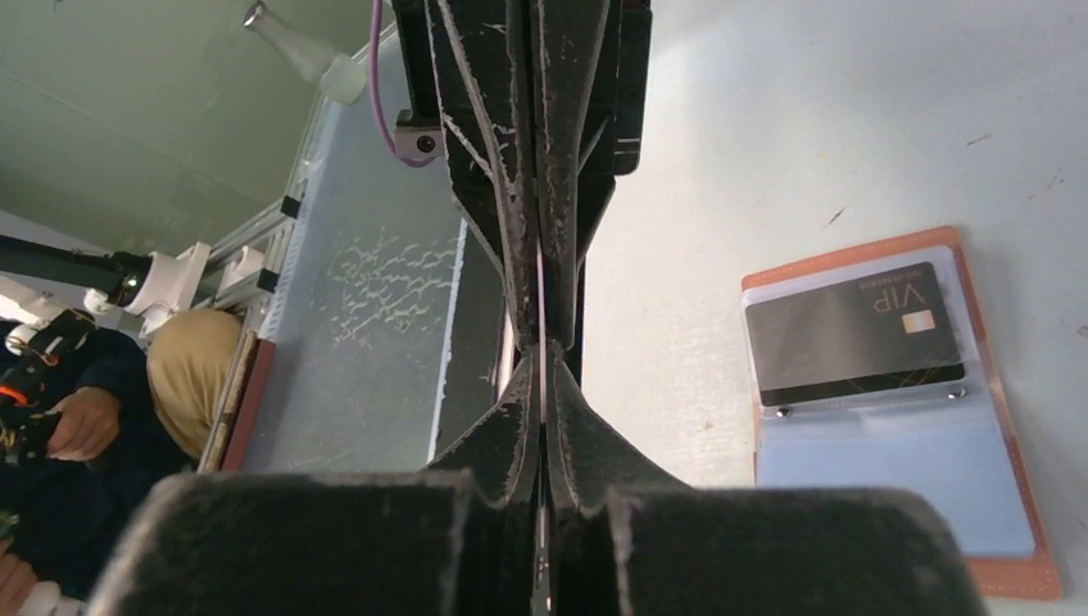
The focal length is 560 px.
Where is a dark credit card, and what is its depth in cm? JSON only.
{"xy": [855, 336], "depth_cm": 25.5}
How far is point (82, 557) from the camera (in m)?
0.83
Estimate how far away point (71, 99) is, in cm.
131.7
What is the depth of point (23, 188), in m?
1.56
